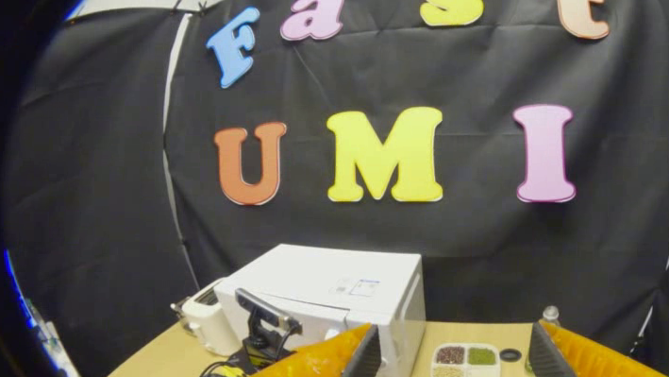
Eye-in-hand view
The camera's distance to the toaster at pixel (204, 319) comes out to 65.8 cm.
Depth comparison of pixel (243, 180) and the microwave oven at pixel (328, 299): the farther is pixel (243, 180).
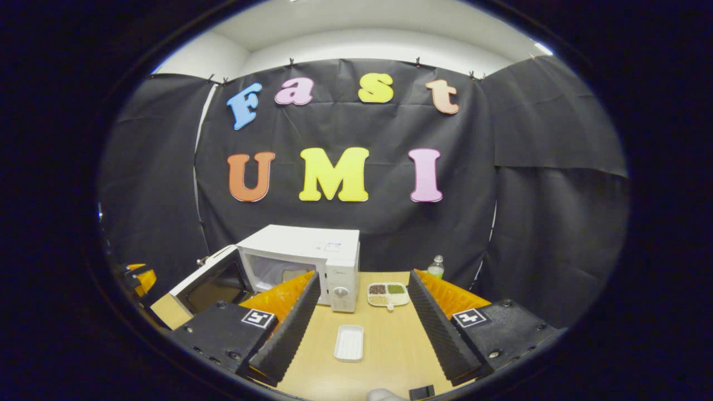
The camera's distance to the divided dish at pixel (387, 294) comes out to 61.4 cm.
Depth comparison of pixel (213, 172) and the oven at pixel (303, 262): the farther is pixel (213, 172).
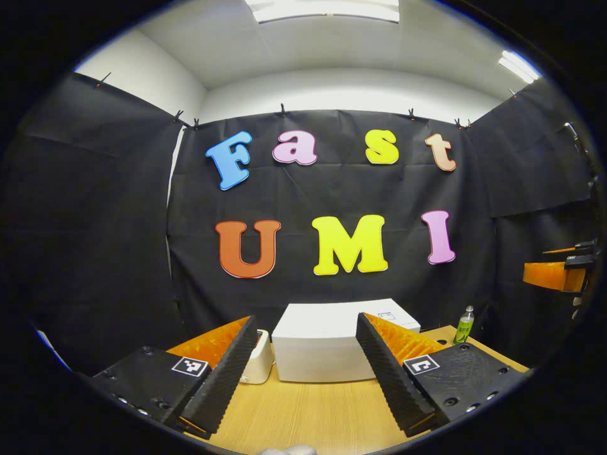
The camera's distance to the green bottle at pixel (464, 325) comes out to 48.0 cm.
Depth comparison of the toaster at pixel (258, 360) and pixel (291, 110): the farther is pixel (291, 110).
